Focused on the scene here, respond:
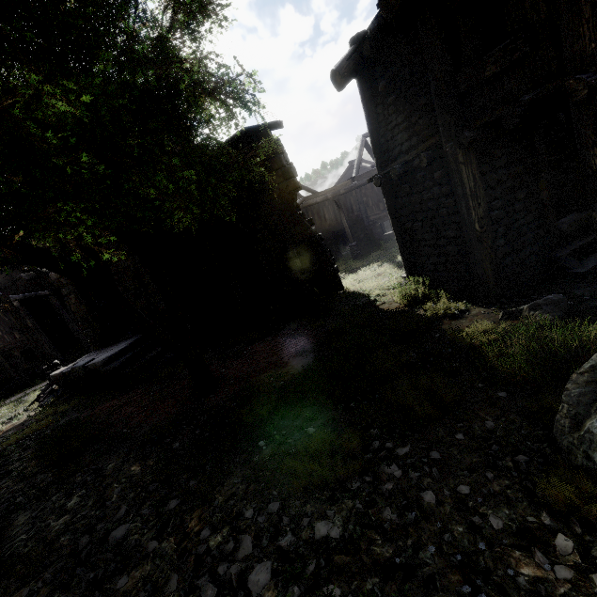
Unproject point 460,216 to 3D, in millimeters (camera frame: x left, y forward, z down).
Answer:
(-3625, 6716, -1838)

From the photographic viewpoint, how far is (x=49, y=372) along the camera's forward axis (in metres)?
13.6

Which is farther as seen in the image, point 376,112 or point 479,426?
point 376,112

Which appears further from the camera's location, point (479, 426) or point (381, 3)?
point (381, 3)

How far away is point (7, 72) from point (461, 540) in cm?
873

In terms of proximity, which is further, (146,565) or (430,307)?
(430,307)

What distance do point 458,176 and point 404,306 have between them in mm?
3694

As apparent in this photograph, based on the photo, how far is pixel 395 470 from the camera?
3.44m

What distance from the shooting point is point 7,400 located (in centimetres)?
1540

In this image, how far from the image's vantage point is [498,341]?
4790 millimetres

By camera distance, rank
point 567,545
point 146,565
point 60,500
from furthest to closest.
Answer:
point 60,500, point 146,565, point 567,545

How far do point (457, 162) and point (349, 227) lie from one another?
15.9 m

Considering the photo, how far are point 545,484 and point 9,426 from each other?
14536mm

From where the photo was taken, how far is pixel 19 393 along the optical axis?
16288 millimetres

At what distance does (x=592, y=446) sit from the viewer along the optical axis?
8.43ft

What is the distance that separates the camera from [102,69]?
3.80 m

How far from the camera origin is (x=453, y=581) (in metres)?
2.33

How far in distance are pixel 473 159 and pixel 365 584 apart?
7.09m

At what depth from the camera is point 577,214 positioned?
7351 mm

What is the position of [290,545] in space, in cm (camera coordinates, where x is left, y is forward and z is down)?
(7, 303, 248)

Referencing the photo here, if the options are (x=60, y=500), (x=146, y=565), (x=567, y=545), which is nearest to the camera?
(x=567, y=545)

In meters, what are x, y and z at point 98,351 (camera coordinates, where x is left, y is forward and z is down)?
(8.98, 13.55, 2.35)

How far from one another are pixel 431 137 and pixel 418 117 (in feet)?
1.96
